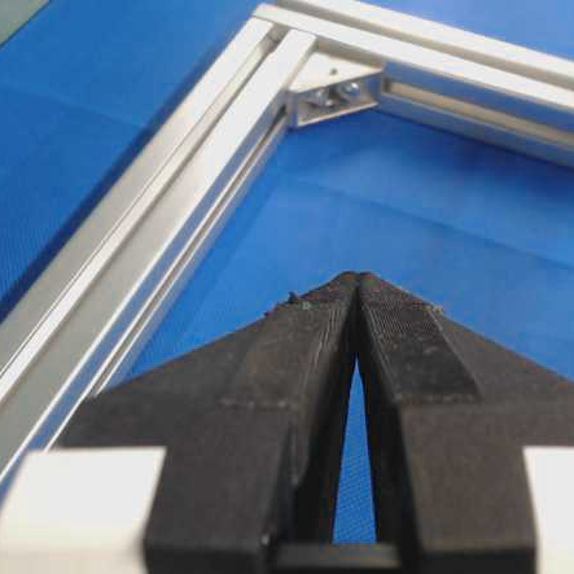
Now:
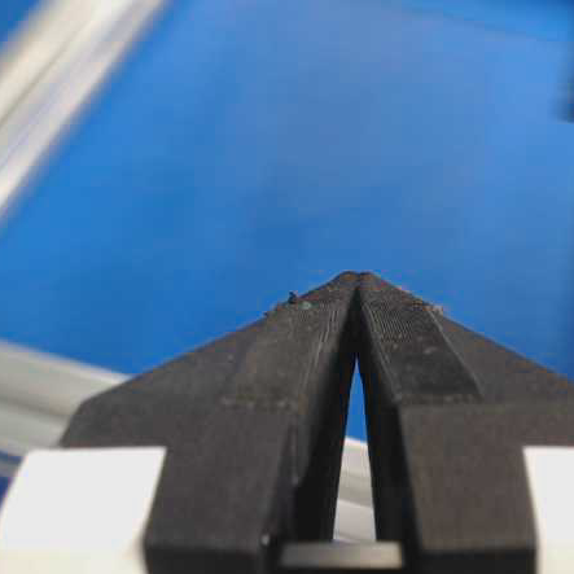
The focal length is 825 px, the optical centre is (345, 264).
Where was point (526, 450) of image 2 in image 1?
on the gripper
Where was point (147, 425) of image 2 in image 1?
on the gripper
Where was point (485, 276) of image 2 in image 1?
out of view
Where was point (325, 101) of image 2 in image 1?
hidden
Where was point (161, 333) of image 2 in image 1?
out of view
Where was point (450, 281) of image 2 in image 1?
out of view
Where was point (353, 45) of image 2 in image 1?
[497, 328]
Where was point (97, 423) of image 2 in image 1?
on the gripper
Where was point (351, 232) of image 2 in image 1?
out of view
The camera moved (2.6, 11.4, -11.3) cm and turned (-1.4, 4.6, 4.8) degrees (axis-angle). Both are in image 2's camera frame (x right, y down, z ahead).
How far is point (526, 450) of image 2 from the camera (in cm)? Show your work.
Match in image 1: it moves with the camera, so can't triangulate
Depth ≈ 7.0 cm
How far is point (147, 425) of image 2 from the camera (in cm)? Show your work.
Match in image 1: it moves with the camera, so can't triangulate
Depth ≈ 7.4 cm
